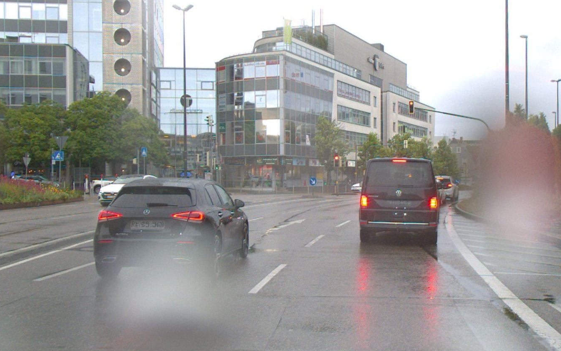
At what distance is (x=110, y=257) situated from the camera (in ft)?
30.4

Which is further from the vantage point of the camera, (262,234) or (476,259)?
(262,234)

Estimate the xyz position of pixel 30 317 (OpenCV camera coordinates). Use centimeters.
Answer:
(-268, 145, 747)

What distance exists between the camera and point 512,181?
2236 centimetres

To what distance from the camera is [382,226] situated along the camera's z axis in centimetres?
1528

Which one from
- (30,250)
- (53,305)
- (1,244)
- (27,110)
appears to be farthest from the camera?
(27,110)

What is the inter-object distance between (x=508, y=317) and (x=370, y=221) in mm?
8075

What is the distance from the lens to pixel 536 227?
18565 millimetres

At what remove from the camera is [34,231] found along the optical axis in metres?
17.8

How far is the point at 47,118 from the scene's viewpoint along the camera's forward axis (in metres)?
77.4

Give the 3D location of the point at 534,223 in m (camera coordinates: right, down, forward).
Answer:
(7.45, 1.34, 19.47)

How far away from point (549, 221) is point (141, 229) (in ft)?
46.4

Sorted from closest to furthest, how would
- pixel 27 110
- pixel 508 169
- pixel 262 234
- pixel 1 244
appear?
pixel 1 244
pixel 262 234
pixel 508 169
pixel 27 110

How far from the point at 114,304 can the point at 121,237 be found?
850 mm

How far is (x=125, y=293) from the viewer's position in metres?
9.10

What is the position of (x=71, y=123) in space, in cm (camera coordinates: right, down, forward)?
(-2396, -564, 7957)

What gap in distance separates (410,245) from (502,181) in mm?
9222

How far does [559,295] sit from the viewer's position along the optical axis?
8797mm

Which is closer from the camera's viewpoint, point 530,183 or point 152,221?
point 152,221

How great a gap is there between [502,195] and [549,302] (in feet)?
51.3

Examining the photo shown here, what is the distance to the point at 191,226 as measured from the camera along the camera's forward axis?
9371 millimetres

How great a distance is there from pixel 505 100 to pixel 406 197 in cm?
2219

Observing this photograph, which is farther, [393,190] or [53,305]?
[393,190]
